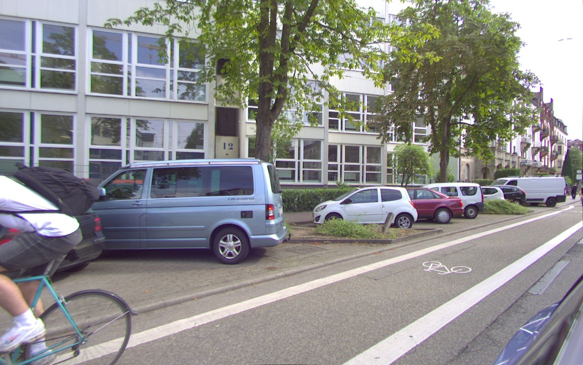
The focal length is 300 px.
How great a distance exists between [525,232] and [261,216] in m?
9.27

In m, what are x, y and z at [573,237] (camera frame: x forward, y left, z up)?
(8.84, -8.38, -1.64)

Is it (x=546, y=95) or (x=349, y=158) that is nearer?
(x=349, y=158)

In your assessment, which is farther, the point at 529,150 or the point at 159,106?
the point at 529,150

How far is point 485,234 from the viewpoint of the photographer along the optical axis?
30.2 feet

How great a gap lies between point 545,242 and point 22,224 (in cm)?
1063

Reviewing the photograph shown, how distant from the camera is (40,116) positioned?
12.8 meters

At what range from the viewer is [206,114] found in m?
14.4

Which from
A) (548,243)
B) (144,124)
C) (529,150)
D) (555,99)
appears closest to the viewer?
(548,243)

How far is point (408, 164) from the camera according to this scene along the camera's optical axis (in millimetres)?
24803

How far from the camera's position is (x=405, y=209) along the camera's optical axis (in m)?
10.1

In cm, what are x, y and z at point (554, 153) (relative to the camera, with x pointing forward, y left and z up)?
(6635, -5862, 540)

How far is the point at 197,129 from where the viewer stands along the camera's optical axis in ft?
60.9

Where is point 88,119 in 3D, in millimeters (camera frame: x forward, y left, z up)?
(13258, 8753, 2498)

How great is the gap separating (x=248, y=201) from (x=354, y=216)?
18.0ft

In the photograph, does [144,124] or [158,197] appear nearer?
[158,197]

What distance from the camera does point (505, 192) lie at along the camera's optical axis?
1874cm

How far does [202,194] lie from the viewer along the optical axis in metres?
5.84

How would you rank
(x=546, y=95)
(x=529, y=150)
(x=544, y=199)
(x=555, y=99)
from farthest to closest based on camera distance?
(x=555, y=99) > (x=546, y=95) > (x=529, y=150) > (x=544, y=199)

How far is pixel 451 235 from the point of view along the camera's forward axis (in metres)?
9.13

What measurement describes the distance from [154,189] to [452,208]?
11.1 m

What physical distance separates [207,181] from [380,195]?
21.3ft

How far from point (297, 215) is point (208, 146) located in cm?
537
